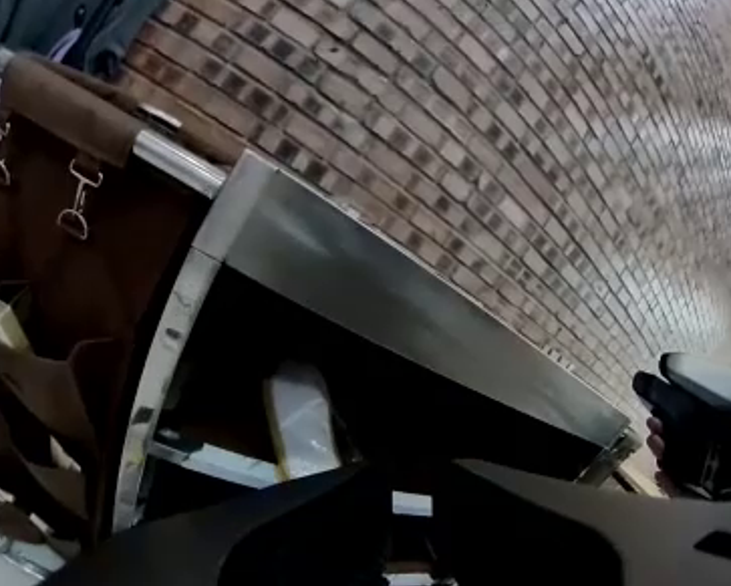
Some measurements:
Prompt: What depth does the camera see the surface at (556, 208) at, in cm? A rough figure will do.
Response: Approximately 82 cm

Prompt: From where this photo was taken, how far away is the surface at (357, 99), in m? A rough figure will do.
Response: Approximately 0.64 m

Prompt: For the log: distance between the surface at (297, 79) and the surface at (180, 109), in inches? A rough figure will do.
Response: Approximately 10 in

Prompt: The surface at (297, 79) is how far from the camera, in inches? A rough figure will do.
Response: Approximately 24 in

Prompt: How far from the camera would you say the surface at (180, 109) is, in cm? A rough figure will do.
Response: Approximately 58 cm

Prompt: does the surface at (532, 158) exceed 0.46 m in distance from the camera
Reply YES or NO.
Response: YES

